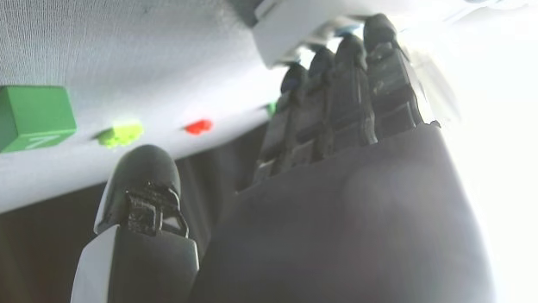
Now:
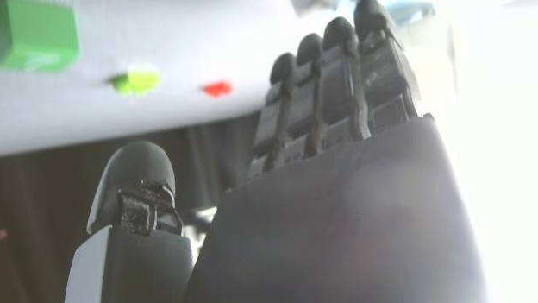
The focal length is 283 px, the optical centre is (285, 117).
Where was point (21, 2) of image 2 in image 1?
[19, 88]
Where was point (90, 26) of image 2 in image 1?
[79, 97]
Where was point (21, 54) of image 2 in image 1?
[25, 138]
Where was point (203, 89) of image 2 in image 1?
[185, 129]
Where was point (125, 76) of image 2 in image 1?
[110, 130]
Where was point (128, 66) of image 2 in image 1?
[113, 121]
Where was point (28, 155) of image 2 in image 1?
[9, 215]
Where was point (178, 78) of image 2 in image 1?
[161, 123]
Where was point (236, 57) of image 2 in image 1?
[215, 98]
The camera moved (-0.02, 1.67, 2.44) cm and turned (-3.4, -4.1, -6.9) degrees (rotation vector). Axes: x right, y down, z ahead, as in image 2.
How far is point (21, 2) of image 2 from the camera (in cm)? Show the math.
Match in image 1: (19, 88)
Lens distortion: too large to triangulate
Estimated depth ≈ 13.9 cm
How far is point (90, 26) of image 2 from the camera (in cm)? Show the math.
Match in image 1: (79, 97)
Lens distortion: small
Without the rotation = (79, 97) rotated by (3.4, 4.1, 6.9) degrees = (112, 59)
Disparity in y = 59 - 26 = 33 px
Pixels from centre = 59 - 117 = -58 px
Depth = (focal length × move down - pixels from centre × move ahead) / disparity = (283 × 1.67 - (-58) × 2.44) / 33 = (472.61 - (-141.52)) / 33 = 614.13 / 33 = 18.6 cm
